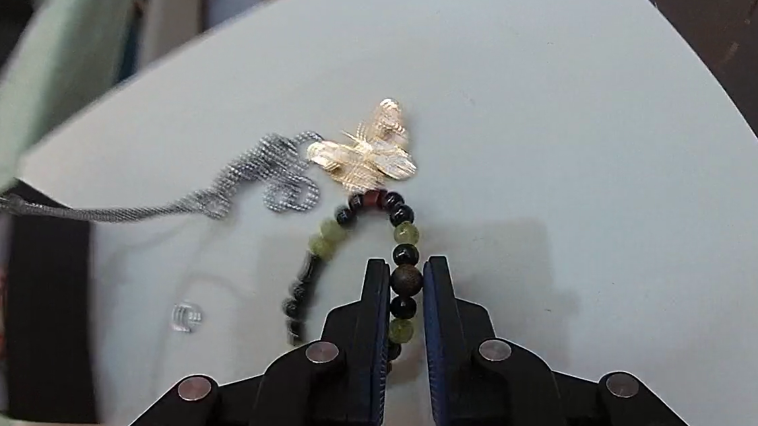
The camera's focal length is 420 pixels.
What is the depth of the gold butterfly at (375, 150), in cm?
16.6
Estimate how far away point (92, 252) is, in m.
0.180
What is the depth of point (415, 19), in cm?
19.0
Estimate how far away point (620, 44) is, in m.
0.156
